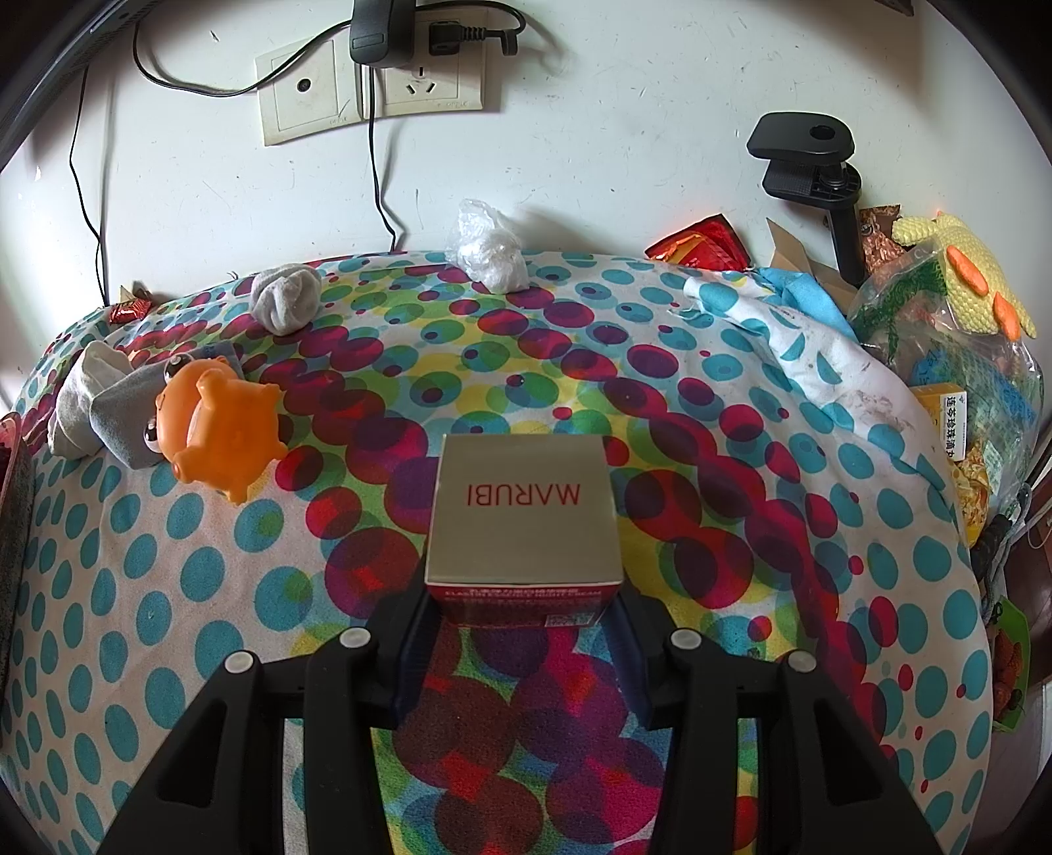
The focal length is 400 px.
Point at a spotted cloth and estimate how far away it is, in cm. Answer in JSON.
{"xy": [780, 479], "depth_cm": 15.2}
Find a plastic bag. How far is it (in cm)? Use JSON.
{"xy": [484, 247], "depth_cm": 22.4}
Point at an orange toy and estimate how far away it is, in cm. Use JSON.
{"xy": [214, 425], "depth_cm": 11.5}
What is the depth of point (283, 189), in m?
0.231
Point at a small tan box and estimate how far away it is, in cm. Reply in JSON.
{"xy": [524, 547], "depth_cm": 8.9}
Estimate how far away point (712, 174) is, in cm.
23.4
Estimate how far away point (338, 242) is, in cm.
27.7
